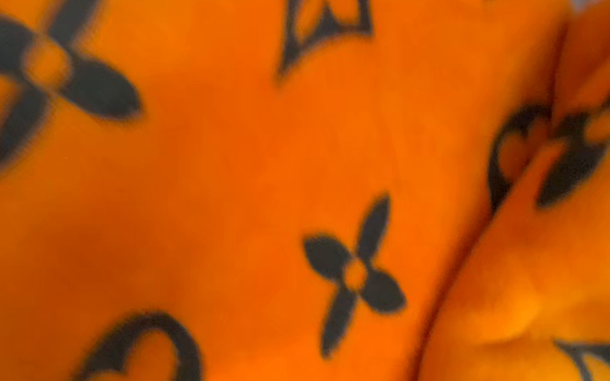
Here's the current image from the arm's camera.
Camera-to-surface at (250,358) range, in m? 0.153 m.
Pick the farther one: the surface at (3,76) or the surface at (573,17). The surface at (573,17).
closer to camera: the surface at (444,92) or the surface at (174,295)? The surface at (174,295).
Checking: how far is the surface at (387,17) from my camera right now, in m? 0.188 m.
Give me the direct distance from the surface at (3,76) to the surface at (444,92). Measure in m. 0.157 m.
Could you estimate how far the surface at (573,18) is from the camera, in m? 0.239 m.
How far does the surface at (250,358) sit from the surface at (387,17), in m? 0.122 m.
In the actual world, the surface at (573,17) is how far from the surface at (174,295), in m? 0.197 m.
